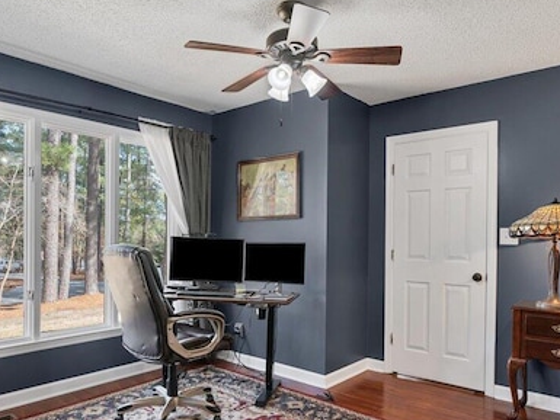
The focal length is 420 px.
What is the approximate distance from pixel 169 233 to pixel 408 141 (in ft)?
7.88

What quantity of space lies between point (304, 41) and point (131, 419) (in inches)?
102

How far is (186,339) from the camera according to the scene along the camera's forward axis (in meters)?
2.66

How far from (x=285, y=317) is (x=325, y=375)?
0.61m

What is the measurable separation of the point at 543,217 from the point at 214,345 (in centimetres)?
230

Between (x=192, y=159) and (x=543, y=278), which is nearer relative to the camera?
(x=543, y=278)

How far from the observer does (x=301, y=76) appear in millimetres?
2638

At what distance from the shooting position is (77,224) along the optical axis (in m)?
3.43

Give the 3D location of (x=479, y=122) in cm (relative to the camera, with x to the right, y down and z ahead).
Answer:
(162, -70, 354)

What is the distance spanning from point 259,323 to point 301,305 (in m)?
0.54

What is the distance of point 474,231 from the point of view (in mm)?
3489

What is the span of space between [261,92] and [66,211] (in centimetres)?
194

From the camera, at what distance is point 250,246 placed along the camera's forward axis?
3612 millimetres

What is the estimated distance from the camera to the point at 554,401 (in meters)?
3.00

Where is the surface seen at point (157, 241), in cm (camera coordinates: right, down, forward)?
(-118, 32, 401)

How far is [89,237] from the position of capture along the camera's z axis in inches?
138

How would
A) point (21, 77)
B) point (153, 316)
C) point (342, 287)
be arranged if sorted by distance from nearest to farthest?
point (153, 316) → point (21, 77) → point (342, 287)

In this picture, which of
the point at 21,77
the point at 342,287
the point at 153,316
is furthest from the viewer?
the point at 342,287

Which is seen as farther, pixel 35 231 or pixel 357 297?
pixel 357 297

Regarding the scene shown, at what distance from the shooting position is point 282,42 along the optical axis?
2.35 metres

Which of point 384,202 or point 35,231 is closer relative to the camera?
point 35,231

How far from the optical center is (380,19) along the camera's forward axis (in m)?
2.58

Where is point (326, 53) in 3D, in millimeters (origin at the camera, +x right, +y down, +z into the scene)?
(248, -838, 2359)
